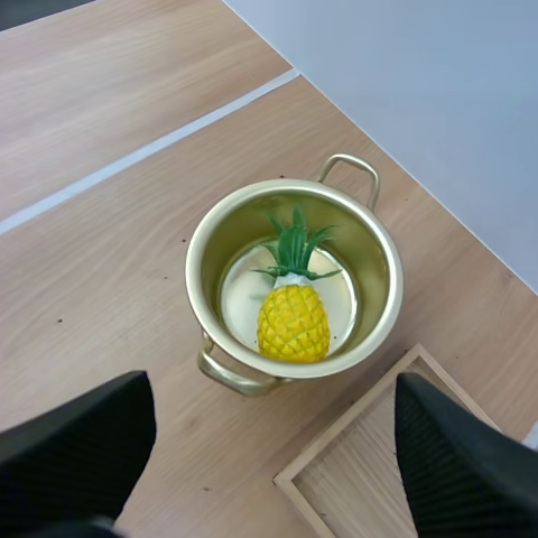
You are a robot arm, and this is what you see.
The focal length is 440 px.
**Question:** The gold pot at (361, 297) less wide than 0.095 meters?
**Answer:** No

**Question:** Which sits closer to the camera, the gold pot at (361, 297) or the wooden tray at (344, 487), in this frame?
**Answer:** The wooden tray is closest.

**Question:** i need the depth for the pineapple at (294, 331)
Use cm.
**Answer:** I'd estimate 32.0 centimeters.

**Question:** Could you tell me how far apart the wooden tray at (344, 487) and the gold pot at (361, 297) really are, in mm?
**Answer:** Approximately 155 millimeters.

